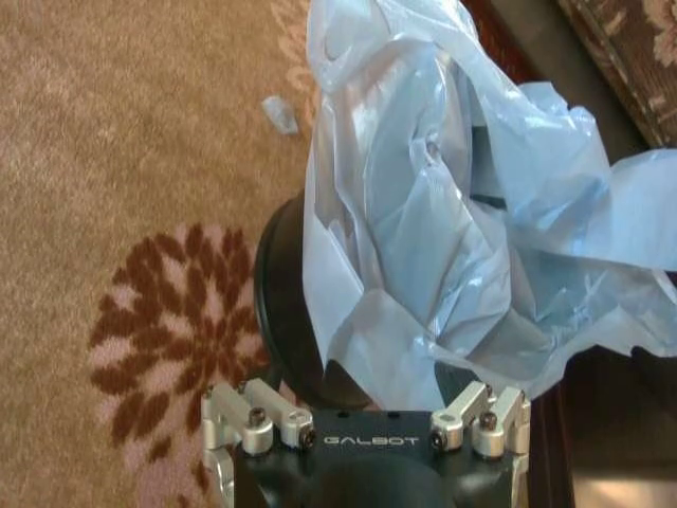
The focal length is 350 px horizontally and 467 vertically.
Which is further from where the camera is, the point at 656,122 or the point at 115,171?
the point at 656,122

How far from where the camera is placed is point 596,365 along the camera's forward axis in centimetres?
62.1

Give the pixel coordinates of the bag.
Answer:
(445, 232)

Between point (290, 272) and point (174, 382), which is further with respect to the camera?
point (290, 272)

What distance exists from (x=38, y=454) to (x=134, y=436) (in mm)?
63

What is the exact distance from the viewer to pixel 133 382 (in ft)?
1.01

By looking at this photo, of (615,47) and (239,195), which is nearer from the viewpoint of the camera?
(239,195)

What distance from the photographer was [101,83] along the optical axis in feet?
1.20

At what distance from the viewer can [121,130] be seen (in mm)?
365

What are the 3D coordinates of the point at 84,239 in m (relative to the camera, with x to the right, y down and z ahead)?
(-0.241, -0.012, 0.317)

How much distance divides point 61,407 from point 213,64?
1.125ft

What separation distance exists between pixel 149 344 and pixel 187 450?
0.08 metres

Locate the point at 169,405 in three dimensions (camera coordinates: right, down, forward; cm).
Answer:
(-16.3, 10.4, 32.1)

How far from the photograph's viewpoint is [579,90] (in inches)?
31.56

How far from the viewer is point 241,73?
48.2cm

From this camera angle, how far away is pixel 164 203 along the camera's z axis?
0.37 m

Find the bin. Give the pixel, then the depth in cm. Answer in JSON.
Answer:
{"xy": [280, 307], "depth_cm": 39.0}

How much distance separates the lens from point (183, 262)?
14.42 inches

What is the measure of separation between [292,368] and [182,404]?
0.11m
